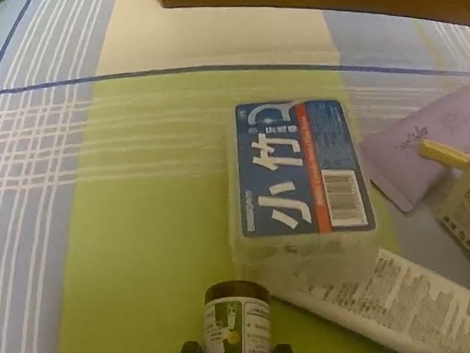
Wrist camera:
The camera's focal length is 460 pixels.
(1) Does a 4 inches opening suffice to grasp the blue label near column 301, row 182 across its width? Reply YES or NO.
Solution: YES.
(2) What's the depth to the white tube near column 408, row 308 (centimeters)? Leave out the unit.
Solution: 17
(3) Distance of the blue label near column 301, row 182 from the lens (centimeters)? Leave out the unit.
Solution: 17
